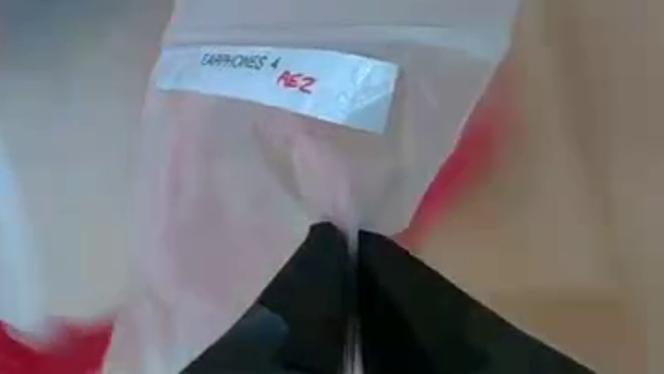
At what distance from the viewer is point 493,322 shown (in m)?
0.071

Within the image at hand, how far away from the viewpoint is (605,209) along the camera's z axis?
188 mm

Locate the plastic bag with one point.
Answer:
(328, 207)

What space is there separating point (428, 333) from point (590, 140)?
14.6 cm

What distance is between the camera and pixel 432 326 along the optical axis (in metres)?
0.070

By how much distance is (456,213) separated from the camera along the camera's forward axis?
20.9 centimetres

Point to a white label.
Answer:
[346, 90]

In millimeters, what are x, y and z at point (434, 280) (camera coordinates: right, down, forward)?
(14, 12, 83)

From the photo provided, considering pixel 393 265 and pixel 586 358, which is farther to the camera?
pixel 586 358

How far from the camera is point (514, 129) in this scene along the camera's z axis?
0.667 ft

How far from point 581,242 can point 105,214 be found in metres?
0.208

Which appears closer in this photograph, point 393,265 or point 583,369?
point 583,369

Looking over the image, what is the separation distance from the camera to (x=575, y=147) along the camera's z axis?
7.64 inches

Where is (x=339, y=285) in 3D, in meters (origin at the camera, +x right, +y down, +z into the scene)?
(0.001, 0.013, 0.081)

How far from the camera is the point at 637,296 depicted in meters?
0.182

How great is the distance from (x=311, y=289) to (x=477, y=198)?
138 mm

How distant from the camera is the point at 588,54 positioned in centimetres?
19.6

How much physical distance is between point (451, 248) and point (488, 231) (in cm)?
1.4

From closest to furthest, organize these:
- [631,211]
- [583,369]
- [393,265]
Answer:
[583,369], [393,265], [631,211]
